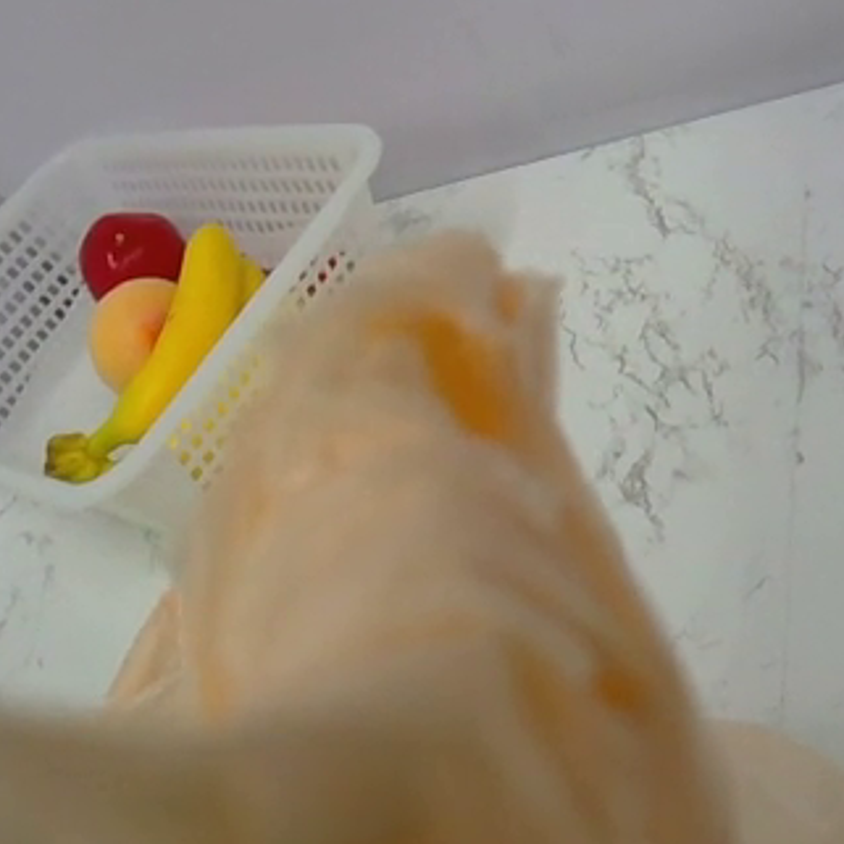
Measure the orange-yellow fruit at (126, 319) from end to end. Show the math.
Real span ≈ 6.6 cm
Endpoints: (100, 378), (146, 278)
Span in pixels = √((146 - 100)² + (378 - 278)²) = 110 px
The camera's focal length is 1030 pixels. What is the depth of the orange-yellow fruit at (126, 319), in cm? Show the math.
Distance from the camera = focal length · real span / span in pixels = 1030 · 6.6 / 110 = 61.8 cm
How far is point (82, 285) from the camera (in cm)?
76.8
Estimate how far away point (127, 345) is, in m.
0.594
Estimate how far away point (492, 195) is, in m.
0.659
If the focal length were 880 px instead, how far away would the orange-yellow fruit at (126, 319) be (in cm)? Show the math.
Distance from the camera = focal length · real span / span in pixels = 880 · 6.6 / 110 = 52.8 cm
